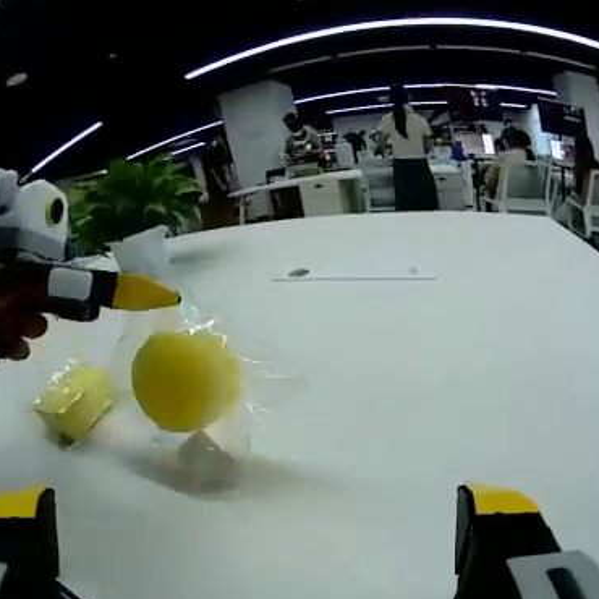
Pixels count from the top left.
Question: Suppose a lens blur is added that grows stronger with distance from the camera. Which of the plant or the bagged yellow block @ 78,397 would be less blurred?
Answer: The bagged yellow block.

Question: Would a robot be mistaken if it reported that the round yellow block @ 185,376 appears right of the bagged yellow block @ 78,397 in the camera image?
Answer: No.

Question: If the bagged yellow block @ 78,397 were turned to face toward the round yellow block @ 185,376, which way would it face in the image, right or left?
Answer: Right.

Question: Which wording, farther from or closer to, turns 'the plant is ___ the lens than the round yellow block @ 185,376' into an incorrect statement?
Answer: Closer to.

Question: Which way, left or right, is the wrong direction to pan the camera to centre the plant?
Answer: Right.

